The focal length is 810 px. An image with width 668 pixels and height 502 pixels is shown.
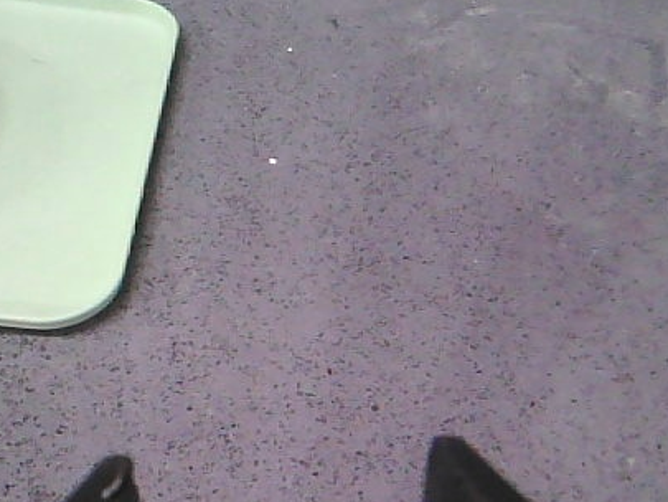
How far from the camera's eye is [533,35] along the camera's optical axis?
0.594 m

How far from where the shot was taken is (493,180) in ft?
1.577

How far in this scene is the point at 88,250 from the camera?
39.8cm

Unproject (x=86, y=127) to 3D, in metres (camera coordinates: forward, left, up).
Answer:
(0.459, 0.141, 0.070)

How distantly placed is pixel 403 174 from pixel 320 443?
0.607ft

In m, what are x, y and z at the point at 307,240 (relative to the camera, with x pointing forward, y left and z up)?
(0.427, 0.014, 0.006)

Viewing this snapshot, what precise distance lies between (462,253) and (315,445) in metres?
0.144

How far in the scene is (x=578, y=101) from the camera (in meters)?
0.546

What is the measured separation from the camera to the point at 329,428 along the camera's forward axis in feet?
1.157

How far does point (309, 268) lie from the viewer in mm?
414

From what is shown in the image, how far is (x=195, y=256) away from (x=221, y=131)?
10.1cm

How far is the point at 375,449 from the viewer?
349 millimetres

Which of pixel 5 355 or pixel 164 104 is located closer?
pixel 5 355

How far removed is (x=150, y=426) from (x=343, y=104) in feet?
0.829

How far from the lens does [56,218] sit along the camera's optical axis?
0.409 m

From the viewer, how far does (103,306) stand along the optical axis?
1.208 feet

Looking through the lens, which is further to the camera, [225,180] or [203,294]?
[225,180]

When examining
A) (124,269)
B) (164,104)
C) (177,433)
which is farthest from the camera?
(164,104)

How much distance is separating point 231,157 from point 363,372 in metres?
0.157

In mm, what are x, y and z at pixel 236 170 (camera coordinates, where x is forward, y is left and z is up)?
(456, 55, 45)

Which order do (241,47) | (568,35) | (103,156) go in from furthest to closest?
(568,35) > (241,47) > (103,156)

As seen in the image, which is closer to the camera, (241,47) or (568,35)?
(241,47)

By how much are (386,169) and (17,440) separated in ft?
0.829
